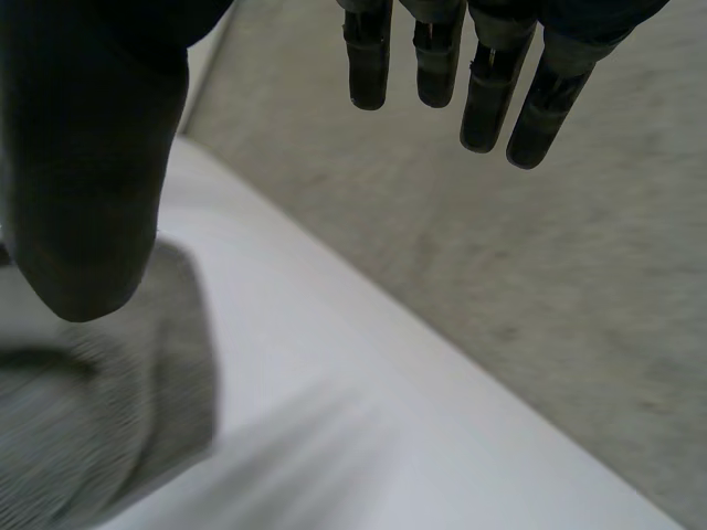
Query: depth of the point at [301, 125]
Result: roughly 819 mm
Query: how about the point at [268, 243], is it farther than 500 mm from the camera
Write 1 for yes and 0 for no.
Result: 1
Query: What's the z-distance of the point at [447, 262] from the camera?
Result: roughly 707 mm
Query: What's the range from the camera to the point at [684, 102]?
Result: roughly 549 mm
Query: From where the camera is, is the point at [495, 508] the more distant one compared to the point at [433, 311]? Write 1 for yes and 0 for no.
Result: 0
Query: What's the camera's distance to the point at [647, 436]?
Result: roughly 593 mm
Query: Tell me the distance between the point at [684, 102] and the point at [447, 262].
Result: roughly 372 mm
